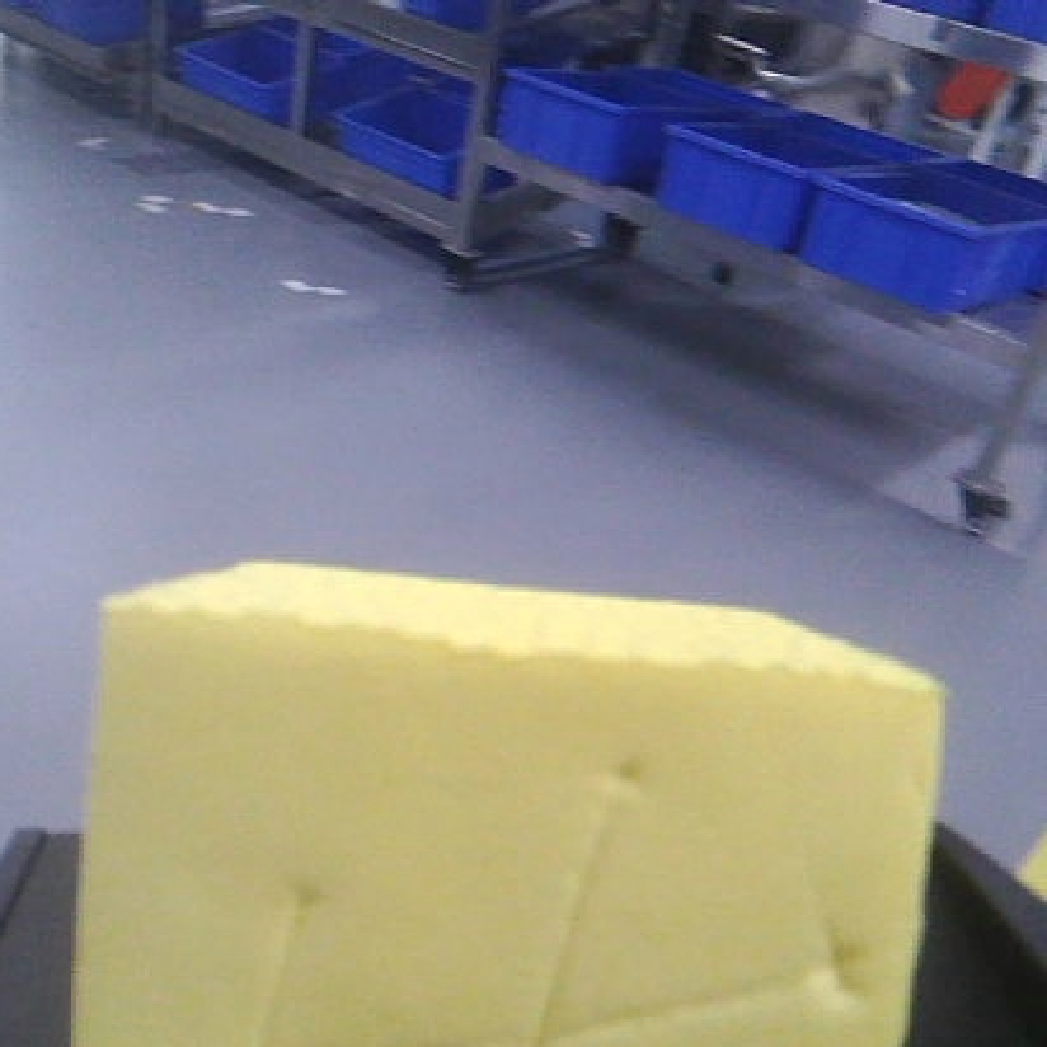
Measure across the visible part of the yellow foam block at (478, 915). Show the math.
Physical size ≈ 5.8 cm
Edges: (81, 881), (919, 954)
Size in pixels = √((919 − 81)² + (954 − 881)²) = 841 px
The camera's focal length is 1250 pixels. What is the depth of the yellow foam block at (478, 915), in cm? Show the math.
Depth = focal length × physical size / size in pixels = 1250 × 5.8 / 841 = 8.6 cm
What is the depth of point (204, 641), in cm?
7.9
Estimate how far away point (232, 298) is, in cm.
284.6
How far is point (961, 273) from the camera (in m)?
2.23
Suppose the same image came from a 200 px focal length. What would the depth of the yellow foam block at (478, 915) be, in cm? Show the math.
Depth = focal length × physical size / size in pixels = 200 × 5.8 / 841 = 1.4 cm
